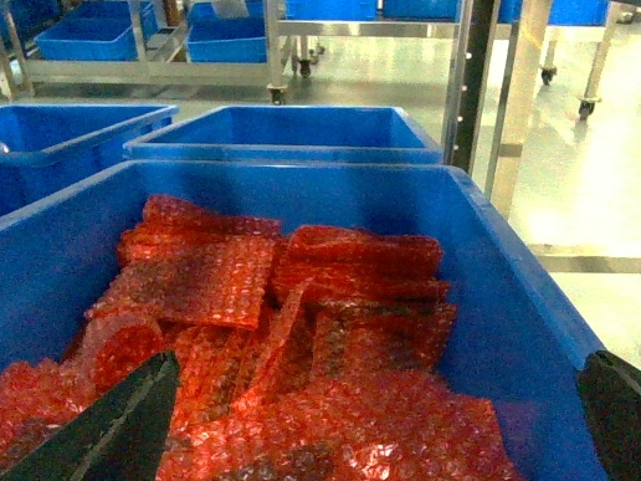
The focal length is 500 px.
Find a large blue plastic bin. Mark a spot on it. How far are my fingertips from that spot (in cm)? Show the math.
Where the fingertips would meet: at (372, 366), depth ≈ 10.1 cm
Large blue plastic bin: at (236, 133), depth ≈ 96.2 cm
Forward = object depth - fingertip depth = 96.2 - 10.1 = 86.1 cm
Right of the fingertips ≈ -18.6 cm
Down from the fingertips ≈ -25.5 cm
Distance = √(forward² + right² + down²) = √(86.1² + (-18.6)² + (-25.5)²) = 91.7 cm
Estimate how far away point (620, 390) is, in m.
0.088
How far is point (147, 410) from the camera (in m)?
0.083
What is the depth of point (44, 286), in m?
0.365
